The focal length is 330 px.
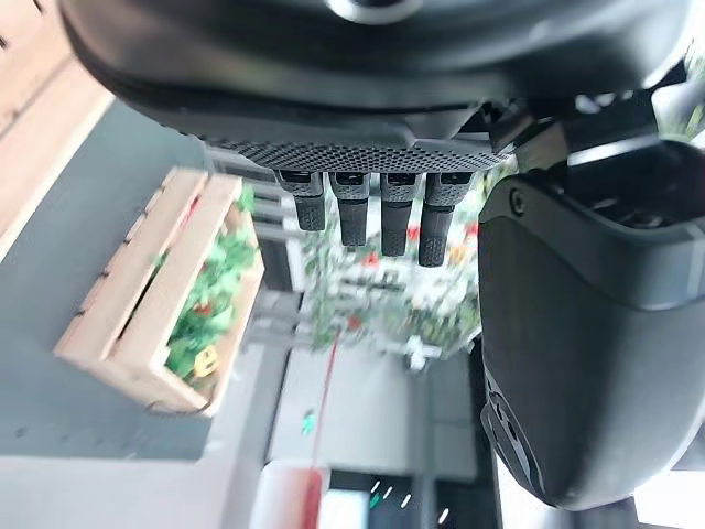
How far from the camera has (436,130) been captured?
0.065 m

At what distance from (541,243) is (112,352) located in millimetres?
549

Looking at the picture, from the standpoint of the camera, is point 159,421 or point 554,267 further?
point 159,421

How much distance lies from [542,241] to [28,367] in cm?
57.2

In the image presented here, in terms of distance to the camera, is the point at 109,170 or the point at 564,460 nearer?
the point at 564,460

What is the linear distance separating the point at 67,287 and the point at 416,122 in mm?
561

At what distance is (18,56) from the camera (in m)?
0.288

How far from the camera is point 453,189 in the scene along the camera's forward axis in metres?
0.127

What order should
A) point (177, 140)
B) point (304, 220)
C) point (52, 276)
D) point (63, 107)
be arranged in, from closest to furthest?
1. point (304, 220)
2. point (63, 107)
3. point (52, 276)
4. point (177, 140)

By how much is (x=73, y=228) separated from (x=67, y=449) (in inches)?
12.46

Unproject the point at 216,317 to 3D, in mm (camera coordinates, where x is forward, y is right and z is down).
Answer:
(564, -263, 71)

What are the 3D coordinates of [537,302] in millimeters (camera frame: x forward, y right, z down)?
(74, 36, 6)

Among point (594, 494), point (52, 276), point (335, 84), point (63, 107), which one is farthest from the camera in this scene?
point (52, 276)

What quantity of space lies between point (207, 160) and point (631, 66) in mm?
823

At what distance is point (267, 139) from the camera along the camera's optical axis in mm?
69

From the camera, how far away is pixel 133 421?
60.8cm

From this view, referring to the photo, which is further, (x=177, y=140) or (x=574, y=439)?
(x=177, y=140)

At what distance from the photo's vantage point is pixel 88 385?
0.496 m

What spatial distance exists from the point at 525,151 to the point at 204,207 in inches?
24.12

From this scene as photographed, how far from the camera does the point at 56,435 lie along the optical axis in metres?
0.450

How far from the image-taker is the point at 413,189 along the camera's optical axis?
141 millimetres

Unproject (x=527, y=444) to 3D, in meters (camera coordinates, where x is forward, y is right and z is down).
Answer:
(0.095, 0.044, 0.048)

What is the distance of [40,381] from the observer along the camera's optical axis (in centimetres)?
41.6
